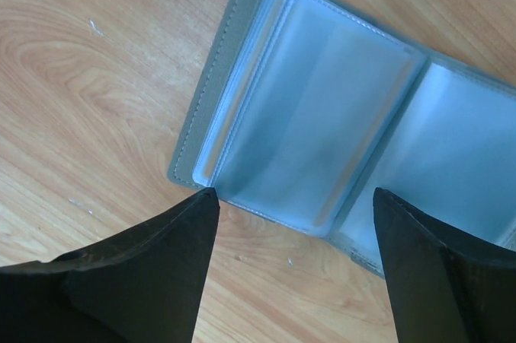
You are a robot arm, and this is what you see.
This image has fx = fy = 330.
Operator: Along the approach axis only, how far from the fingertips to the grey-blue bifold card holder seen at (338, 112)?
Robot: Moving straight along its axis, the tool tip reaches the level of the grey-blue bifold card holder seen at (338, 112) after 21 millimetres.
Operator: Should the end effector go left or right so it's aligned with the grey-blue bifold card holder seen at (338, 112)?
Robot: To line up with the grey-blue bifold card holder seen at (338, 112), the gripper must shift right.
